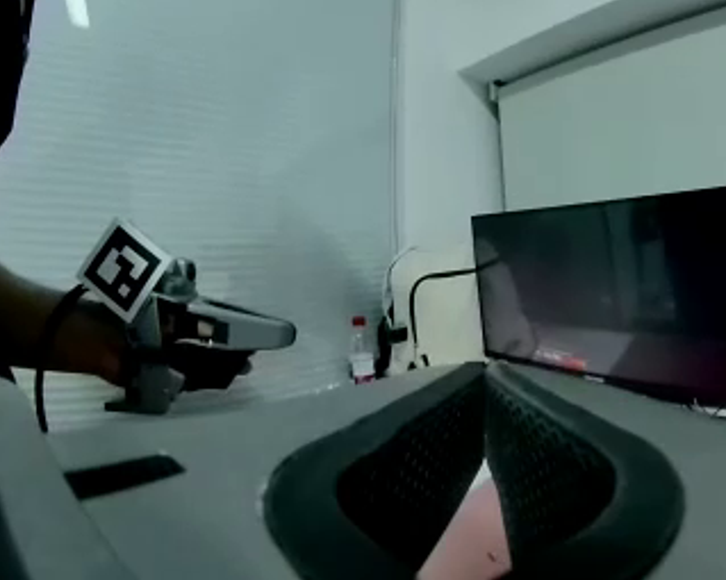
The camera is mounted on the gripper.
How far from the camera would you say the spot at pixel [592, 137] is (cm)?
The depth is 76.2 cm.

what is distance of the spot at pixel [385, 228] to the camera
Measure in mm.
About 960 mm.

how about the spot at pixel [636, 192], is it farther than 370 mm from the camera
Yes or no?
Yes

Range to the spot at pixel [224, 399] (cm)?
Approximately 80.1 cm.

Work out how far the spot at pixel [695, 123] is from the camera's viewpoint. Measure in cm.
The depth is 50.0 cm.

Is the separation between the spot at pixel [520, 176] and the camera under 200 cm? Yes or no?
Yes

